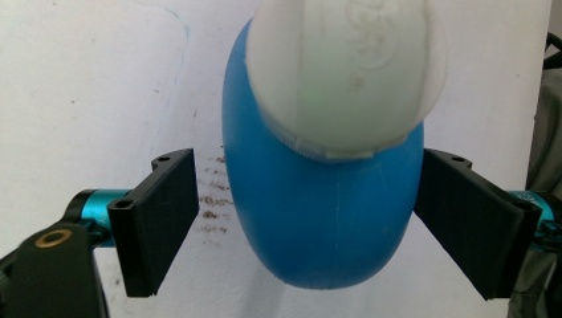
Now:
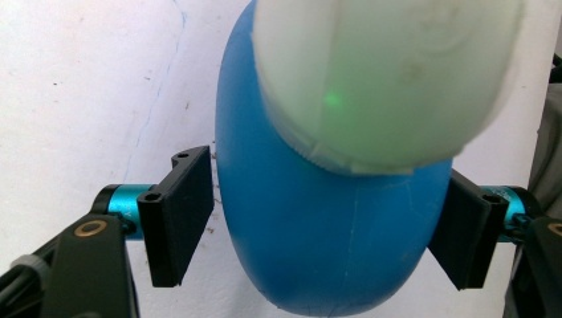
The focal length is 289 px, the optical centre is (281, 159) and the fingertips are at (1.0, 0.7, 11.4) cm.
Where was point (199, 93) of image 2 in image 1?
[206, 101]
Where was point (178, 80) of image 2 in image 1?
[185, 90]
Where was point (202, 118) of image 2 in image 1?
[209, 125]
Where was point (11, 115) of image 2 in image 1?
[34, 133]
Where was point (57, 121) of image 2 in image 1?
[77, 136]
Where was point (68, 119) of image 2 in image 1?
[86, 134]
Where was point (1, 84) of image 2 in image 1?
[25, 105]
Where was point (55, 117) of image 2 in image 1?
[74, 132]
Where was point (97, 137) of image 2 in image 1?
[114, 148]
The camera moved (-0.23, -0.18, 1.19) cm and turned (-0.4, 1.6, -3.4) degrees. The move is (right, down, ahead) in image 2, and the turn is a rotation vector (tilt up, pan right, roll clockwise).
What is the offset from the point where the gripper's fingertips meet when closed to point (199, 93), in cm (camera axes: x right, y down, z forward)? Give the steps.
Same point in image 1: (206, 101)
Lens distortion: small
Without the rotation = (206, 101) rotated by (0.4, -1.6, 3.4) degrees = (201, 94)
Disparity in x = 201 - 199 = 2 px, too small to triangulate
Depth by eye ≈ 22.7 cm
Right of the camera = (x - centre x) · depth / focal length = (199 - 281) · 22.7 / 289 = -6.4 cm
Down from the camera = (y - centre y) · depth / focal length = (93 - 159) · 22.7 / 289 = -5.2 cm
Offset = (right, down, depth) - fingertips = (-6.4, -5.2, 22.7) - (1.0, 0.7, 11.4) = (-7.4, -5.9, 11.3) cm
Is that point where the fingertips would close? no
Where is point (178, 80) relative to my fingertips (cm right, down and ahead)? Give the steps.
Same point in image 1: (185, 90)
Lens distortion: small
Without the rotation = (185, 90) rotated by (0.4, -1.6, 3.4) degrees = (180, 81)
Disparity in x = 180 - 178 = 2 px, too small to triangulate
Depth by eye ≈ 22.8 cm
Right of the camera = (x - centre x) · depth / focal length = (178 - 281) · 22.8 / 289 = -8.1 cm
Down from the camera = (y - centre y) · depth / focal length = (80 - 159) · 22.8 / 289 = -6.2 cm
Offset = (right, down, depth) - fingertips = (-8.1, -6.2, 22.8) - (1.0, 0.7, 11.4) = (-9.1, -6.9, 11.4) cm
Is that point where the fingertips would close? no
